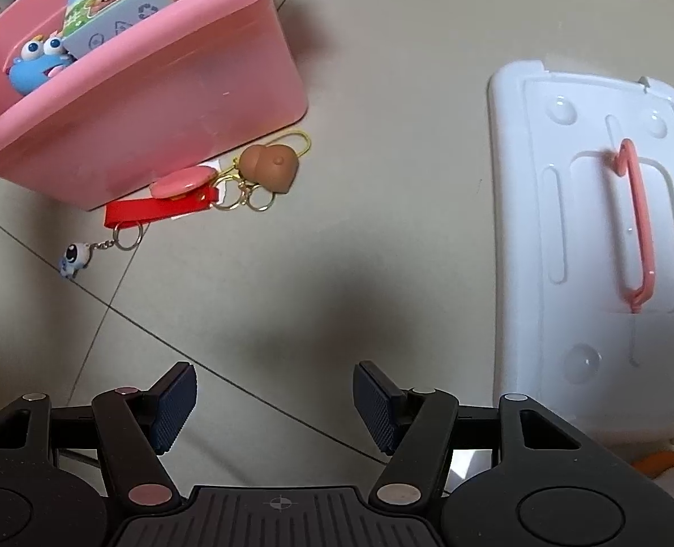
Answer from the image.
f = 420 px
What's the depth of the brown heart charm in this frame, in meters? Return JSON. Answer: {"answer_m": 0.291}
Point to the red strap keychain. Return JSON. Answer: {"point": [160, 210]}
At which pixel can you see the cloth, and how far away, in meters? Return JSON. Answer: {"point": null, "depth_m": null}
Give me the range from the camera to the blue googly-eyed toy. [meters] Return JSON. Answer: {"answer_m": 0.212}
